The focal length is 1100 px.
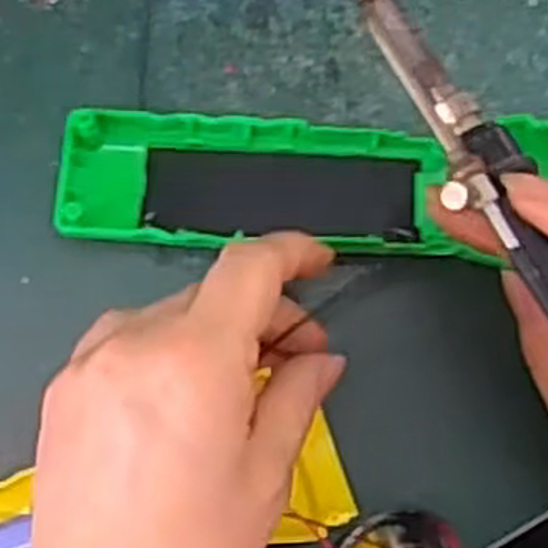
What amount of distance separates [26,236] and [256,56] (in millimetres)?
99

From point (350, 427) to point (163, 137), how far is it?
119 millimetres

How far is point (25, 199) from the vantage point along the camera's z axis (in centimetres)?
36.9

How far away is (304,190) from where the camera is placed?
0.371 metres

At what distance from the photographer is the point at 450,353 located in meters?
0.372

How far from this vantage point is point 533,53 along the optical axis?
0.382 metres

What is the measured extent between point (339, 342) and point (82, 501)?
0.133 m

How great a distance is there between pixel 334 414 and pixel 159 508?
0.427 ft

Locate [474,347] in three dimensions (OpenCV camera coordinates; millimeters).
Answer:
(67, 24, 368)

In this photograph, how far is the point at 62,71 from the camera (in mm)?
373

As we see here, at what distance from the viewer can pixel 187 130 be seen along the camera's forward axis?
36.0 centimetres

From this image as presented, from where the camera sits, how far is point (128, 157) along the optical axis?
0.368 m

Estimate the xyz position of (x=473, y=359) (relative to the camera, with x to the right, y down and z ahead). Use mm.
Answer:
(67, 29, 369)

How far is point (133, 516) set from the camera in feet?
0.863

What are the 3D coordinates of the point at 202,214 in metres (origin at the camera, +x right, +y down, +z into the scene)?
(-0.024, -0.020, 0.364)

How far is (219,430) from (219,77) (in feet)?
0.491

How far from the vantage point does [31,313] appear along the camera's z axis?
36.6 cm
